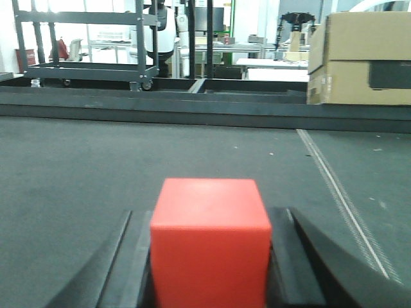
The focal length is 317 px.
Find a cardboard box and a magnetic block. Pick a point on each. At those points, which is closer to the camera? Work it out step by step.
Cardboard box: pixel (359, 61), depth ≈ 89.1 cm
Magnetic block: pixel (210, 246), depth ≈ 8.5 cm
Comparison: 8.5 < 89.1
Closer to the camera: magnetic block
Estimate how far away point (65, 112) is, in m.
1.039
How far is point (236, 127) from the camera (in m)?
0.989
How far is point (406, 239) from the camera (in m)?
0.482
